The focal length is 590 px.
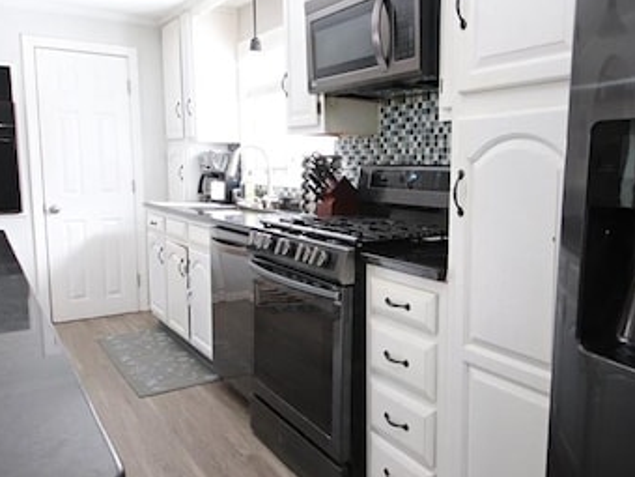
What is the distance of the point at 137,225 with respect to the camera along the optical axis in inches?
196

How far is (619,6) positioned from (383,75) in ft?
4.09

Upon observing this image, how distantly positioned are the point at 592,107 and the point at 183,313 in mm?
3138

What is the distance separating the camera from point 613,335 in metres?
1.07

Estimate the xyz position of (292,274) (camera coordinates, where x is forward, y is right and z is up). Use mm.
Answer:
(2299, -89, -138)

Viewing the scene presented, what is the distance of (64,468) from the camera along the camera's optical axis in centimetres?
55

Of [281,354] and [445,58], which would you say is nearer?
[445,58]

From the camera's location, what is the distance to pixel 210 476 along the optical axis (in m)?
2.37

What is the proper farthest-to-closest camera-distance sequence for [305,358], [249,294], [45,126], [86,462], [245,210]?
[45,126] → [245,210] → [249,294] → [305,358] → [86,462]

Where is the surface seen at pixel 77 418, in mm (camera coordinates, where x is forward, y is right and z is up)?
(656, -252, -191)

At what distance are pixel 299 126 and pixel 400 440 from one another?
164cm

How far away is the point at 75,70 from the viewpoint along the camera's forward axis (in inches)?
183

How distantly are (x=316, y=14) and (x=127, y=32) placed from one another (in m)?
2.78

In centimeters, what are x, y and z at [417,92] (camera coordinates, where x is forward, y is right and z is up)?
(255, 44, 63)

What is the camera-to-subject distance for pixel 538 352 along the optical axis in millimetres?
1316

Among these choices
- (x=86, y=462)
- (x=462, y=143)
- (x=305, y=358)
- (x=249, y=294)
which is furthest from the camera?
(x=249, y=294)

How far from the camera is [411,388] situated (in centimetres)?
179

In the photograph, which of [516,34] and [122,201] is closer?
[516,34]

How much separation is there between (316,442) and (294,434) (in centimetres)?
18

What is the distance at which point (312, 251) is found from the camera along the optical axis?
2104mm

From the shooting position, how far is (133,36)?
4833 mm

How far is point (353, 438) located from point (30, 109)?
12.0 ft

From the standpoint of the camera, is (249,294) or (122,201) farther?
(122,201)
